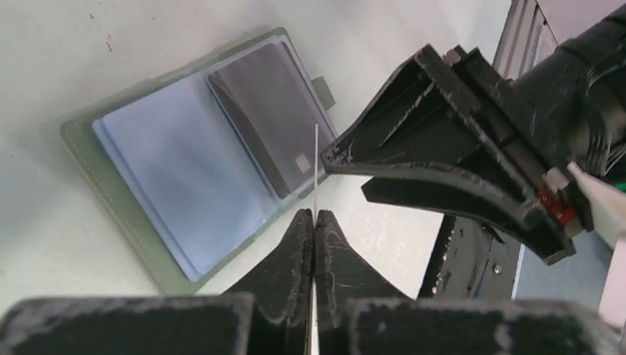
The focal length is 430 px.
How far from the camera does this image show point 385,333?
0.03 metres

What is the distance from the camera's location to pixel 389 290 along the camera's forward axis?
0.261 ft

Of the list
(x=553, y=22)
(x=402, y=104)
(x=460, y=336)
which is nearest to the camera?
(x=460, y=336)

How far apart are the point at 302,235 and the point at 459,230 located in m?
0.32

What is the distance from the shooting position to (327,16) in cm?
32.9

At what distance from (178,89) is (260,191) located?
2.93 inches

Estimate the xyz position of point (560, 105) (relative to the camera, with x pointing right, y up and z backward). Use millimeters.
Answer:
(112, 33, -192)

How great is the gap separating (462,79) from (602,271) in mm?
596

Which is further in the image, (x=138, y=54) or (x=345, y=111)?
(x=345, y=111)

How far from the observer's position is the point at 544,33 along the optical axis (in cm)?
63.2

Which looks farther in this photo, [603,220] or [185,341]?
[603,220]

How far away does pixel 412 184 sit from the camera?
276 millimetres

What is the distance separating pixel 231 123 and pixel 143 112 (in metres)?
0.05

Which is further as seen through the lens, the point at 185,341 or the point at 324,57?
the point at 324,57

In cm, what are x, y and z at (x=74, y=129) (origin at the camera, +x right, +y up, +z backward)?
(-11.3, 2.3, -20.4)

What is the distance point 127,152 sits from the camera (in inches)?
8.39

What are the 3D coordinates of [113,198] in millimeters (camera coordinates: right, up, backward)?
(-97, -10, -210)

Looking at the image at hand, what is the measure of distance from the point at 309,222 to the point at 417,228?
0.26m

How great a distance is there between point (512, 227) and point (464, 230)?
175 millimetres

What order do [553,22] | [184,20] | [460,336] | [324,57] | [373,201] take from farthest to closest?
[553,22], [324,57], [373,201], [184,20], [460,336]

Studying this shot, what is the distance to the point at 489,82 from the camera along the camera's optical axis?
20.3 centimetres

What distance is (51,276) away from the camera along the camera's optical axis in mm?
190

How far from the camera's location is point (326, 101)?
31.4 cm
